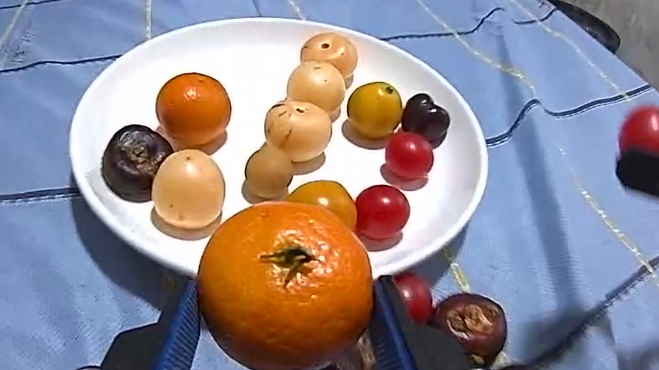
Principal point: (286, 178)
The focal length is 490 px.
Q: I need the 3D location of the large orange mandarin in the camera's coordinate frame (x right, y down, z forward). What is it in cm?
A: [0.1, 2.6, 10.3]
